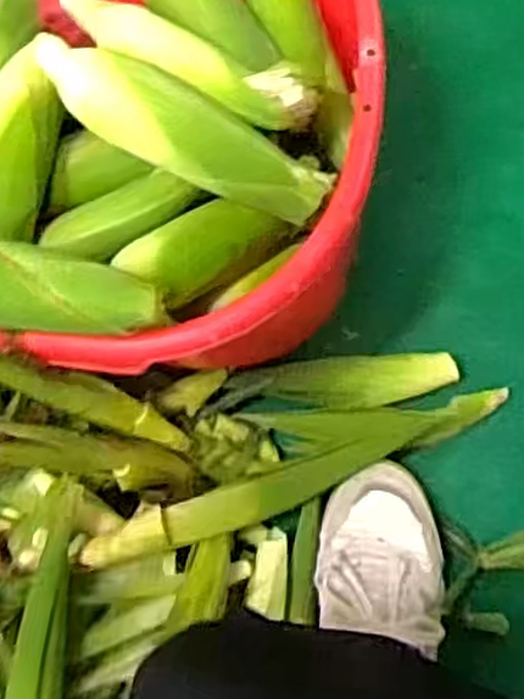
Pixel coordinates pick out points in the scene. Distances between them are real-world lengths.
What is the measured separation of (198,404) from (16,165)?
0.270 m

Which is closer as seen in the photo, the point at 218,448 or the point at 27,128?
the point at 27,128

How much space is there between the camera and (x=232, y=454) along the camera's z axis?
2.416ft

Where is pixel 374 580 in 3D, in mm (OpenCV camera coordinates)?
(87, 170, 647)

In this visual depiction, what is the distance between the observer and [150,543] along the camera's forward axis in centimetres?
66.6

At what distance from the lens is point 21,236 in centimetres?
64.1

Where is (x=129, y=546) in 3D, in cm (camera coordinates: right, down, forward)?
(-10.2, 14.7, 66.0)

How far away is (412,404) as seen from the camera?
737mm

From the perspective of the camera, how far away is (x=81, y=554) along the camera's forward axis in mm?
672

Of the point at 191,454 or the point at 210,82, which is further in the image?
the point at 191,454

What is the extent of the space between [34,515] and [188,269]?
24.5 cm

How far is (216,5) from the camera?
65.8 cm

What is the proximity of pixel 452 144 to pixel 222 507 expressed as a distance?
0.445m

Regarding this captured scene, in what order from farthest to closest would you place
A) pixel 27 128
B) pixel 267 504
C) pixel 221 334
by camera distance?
pixel 267 504
pixel 27 128
pixel 221 334

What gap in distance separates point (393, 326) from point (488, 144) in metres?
0.230

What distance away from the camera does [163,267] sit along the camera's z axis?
0.576 metres

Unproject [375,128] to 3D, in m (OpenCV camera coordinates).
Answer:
(0.088, -0.172, 0.596)

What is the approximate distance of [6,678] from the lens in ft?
2.191

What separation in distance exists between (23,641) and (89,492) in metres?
0.114

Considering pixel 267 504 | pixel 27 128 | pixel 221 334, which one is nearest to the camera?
pixel 221 334

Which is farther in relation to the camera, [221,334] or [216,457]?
[216,457]

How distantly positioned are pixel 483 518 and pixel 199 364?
11.00 inches

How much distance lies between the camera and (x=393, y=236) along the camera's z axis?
32.07 inches
